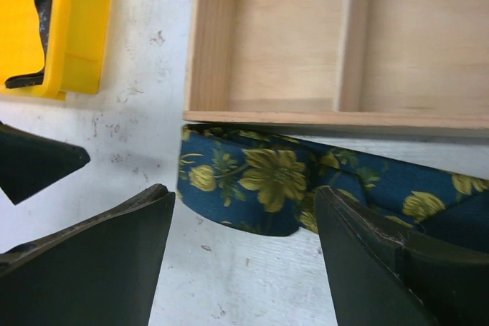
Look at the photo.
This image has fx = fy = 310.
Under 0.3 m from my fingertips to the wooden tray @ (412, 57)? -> Yes.
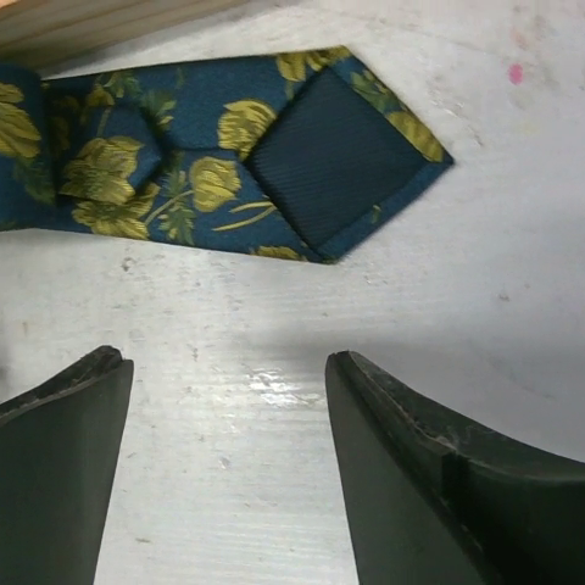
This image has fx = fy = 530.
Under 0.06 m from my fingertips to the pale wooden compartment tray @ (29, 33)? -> No.
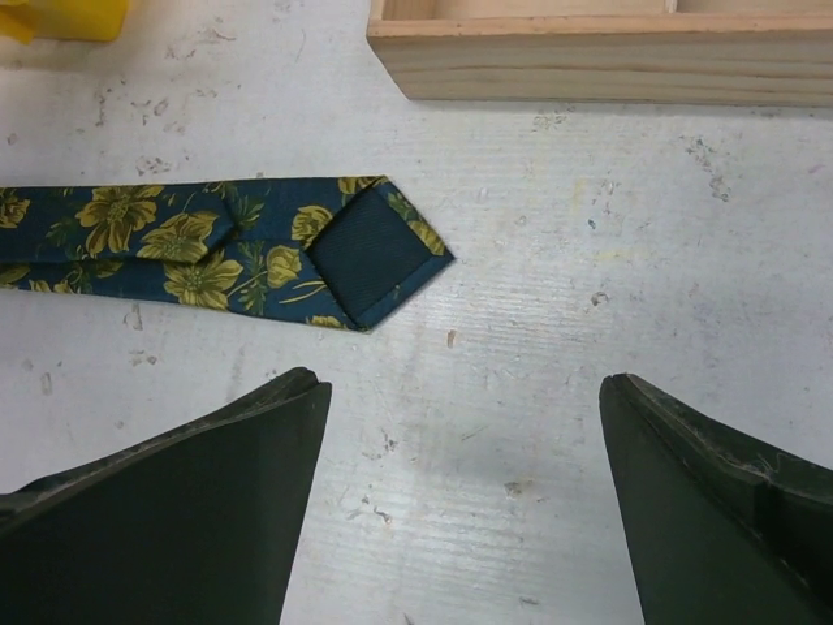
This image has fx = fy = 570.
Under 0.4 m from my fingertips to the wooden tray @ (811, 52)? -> Yes.
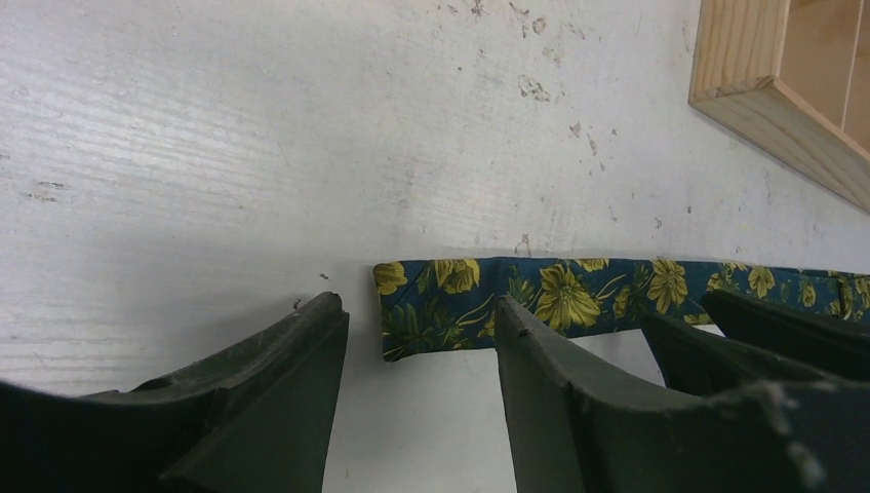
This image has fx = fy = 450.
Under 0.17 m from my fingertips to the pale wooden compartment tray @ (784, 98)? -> No.
